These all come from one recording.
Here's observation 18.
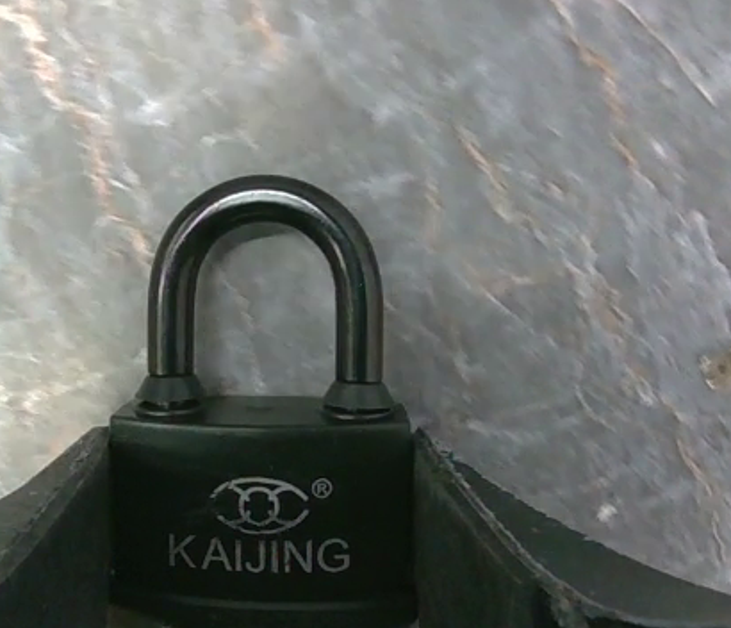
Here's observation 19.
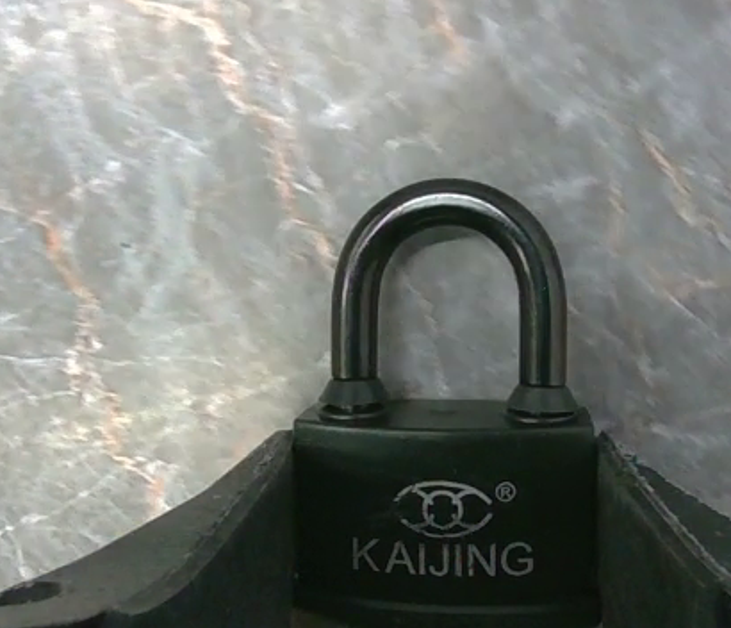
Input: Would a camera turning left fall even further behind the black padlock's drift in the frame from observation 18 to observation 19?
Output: yes
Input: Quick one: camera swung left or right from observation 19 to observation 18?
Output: right
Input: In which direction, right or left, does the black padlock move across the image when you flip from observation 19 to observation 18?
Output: left
